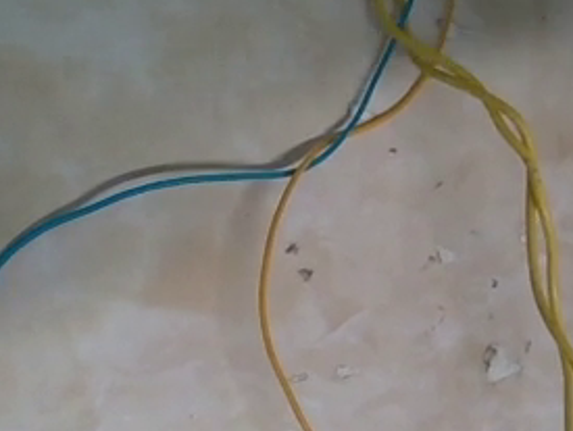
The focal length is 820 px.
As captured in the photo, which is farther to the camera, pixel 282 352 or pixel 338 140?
pixel 338 140

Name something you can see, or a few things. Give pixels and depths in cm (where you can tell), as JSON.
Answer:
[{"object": "yellow cables", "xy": [540, 261]}, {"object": "crossing", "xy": [363, 115], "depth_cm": 26.1}, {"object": "blue cable", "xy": [46, 230]}]

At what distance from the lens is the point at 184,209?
0.225 meters

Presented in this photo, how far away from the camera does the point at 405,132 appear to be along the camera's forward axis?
0.883ft

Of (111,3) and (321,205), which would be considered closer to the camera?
(111,3)

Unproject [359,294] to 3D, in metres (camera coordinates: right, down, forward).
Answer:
(0.022, 0.024, 0.250)

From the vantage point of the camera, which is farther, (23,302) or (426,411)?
(426,411)

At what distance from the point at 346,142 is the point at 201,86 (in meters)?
0.050

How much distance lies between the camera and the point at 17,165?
20.4 centimetres

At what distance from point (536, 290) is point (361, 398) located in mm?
84

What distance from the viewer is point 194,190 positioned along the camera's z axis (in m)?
0.227

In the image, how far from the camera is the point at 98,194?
8.39 inches

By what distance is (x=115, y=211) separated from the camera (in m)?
0.215

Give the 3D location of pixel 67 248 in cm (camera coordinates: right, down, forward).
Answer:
(-5.5, 0.9, 20.6)

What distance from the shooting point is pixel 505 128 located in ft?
0.954

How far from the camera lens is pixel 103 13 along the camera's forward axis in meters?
0.222

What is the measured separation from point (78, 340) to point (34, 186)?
40mm

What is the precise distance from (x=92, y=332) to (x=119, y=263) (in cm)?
1.9
